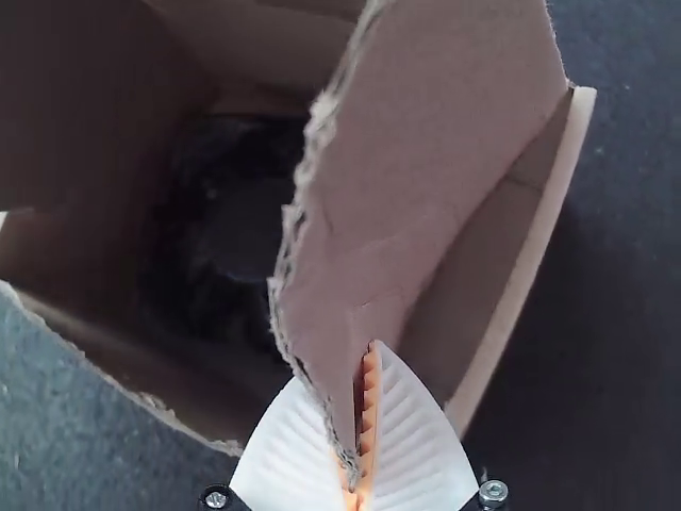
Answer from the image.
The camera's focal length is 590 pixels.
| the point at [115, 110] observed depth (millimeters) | 209 |
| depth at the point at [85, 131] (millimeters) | 201 |
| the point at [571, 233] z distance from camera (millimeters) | 219 |
